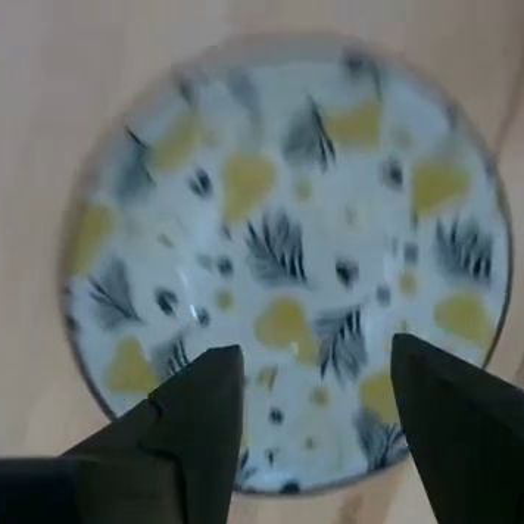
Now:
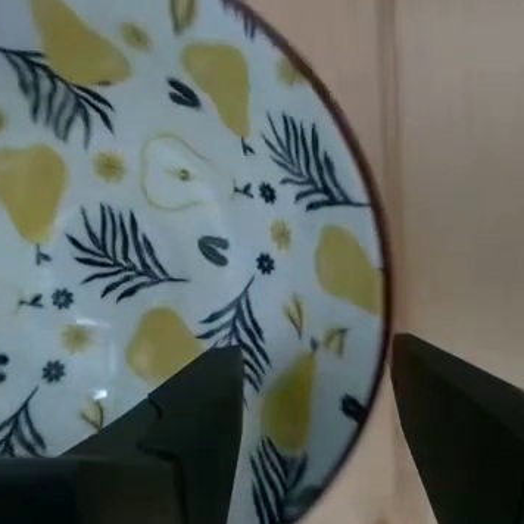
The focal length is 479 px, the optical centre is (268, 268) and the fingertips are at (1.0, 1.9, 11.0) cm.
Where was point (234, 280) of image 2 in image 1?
[352, 298]
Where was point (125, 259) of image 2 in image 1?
[281, 255]
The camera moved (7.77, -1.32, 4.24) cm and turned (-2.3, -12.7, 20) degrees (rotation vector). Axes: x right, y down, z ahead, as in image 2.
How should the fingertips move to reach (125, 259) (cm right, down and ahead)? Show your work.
Same point in image 1: (281, 255)
Lens distortion: small
With the camera's turn undone = (281, 255) rotated by (2.3, 12.7, -20) degrees = (379, 213)
Disparity in x = 379 − 125 = 254 px
Pixels from centre = 379 − 268 = 111 px
Depth = (focal length × move right − pixels from centre × move ahead) ÷ disparity = (479 × 7.77 − 111 × 4.24) ÷ 254 = (3721.83 − 470.64) ÷ 254 = 3251.19 ÷ 254 = 12.8 cm
Right of the camera = (x − centre x) × depth ÷ focal length = (125 − 268) × 12.8 ÷ 479 = -3.8 cm
Down from the camera = (y − centre y) × depth ÷ focal length = (259 − 268) × 12.8 ÷ 479 = -0.2 cm
From the fingertips = (right, down, depth) − fingertips = (-3.8, -0.2, 12.8) − (1.0, 1.9, 11.0) = (-4.8, -2.1, 1.8) cm
Would closing now pinch that exact spot? no
